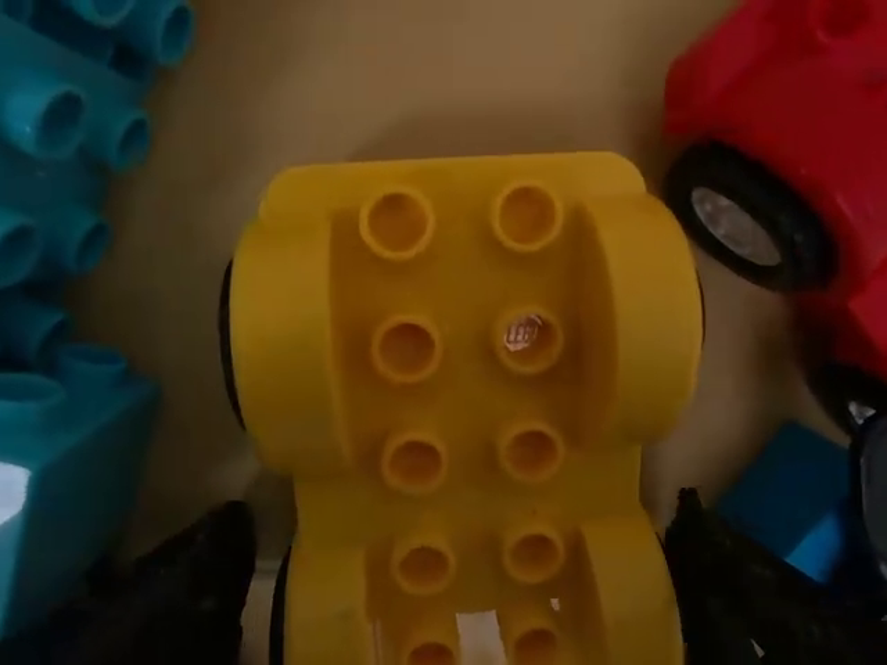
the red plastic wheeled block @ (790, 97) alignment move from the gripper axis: Right: 0.045 metres / up: 0.070 metres.
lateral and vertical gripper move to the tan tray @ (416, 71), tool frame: Left: 0.007 metres / up: 0.073 metres.
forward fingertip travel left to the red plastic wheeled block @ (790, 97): 0.009 metres.
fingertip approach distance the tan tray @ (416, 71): 0.026 metres.
